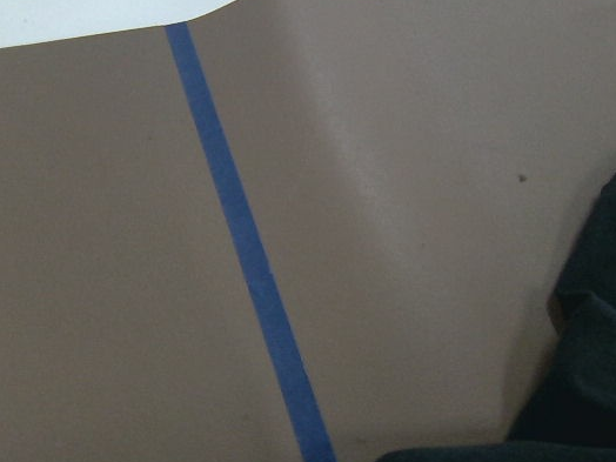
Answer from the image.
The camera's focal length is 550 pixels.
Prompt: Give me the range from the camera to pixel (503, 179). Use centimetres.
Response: 23.5 centimetres

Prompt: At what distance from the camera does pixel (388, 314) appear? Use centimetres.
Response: 19.9 centimetres

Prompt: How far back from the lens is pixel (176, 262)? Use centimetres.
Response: 19.5 centimetres

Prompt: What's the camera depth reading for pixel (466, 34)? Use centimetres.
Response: 27.2 centimetres

